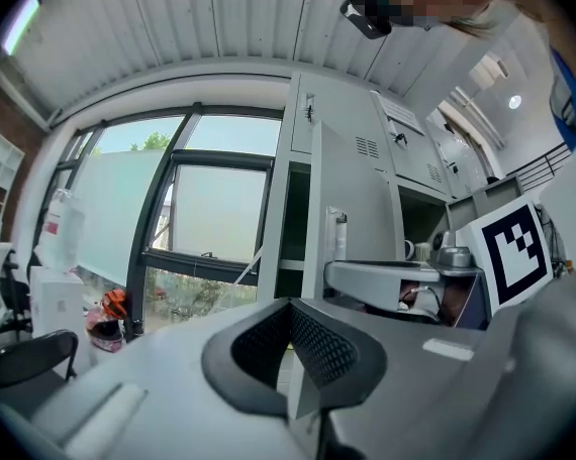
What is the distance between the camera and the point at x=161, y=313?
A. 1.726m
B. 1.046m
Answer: B
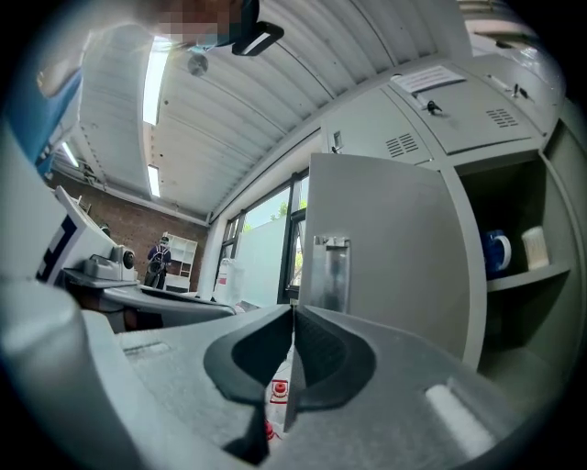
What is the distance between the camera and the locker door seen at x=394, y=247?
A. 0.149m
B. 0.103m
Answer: A
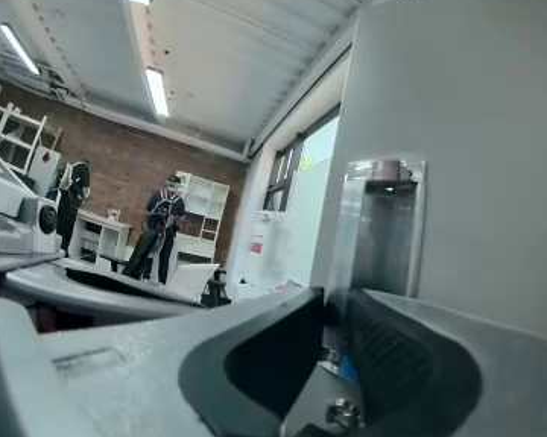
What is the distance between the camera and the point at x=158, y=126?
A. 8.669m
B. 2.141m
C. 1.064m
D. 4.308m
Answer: D
